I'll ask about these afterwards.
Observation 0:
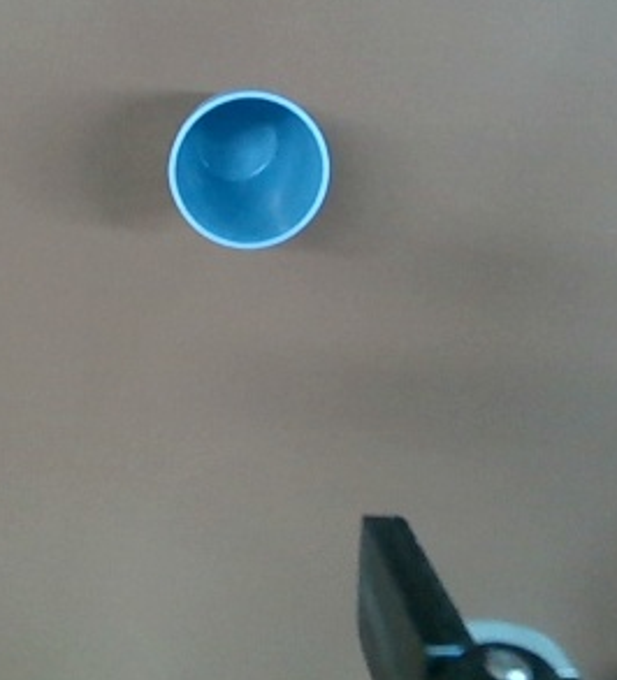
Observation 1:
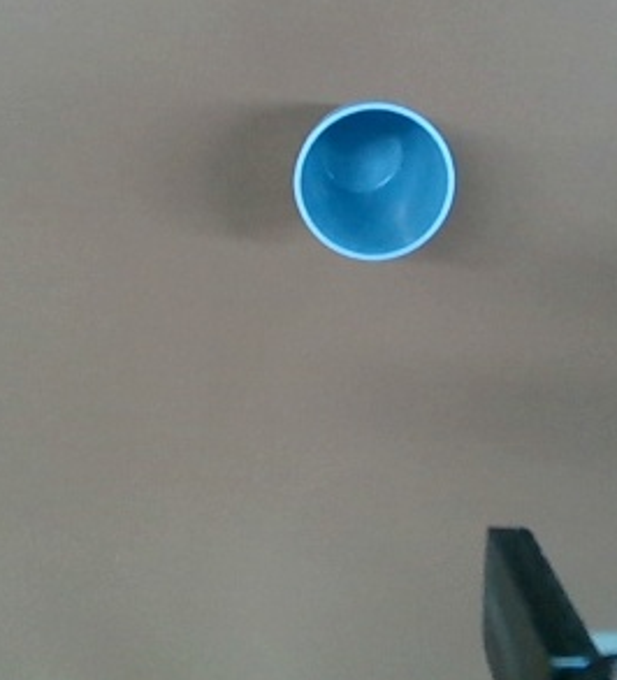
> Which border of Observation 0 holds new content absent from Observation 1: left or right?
Right
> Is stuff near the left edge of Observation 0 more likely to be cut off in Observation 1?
No
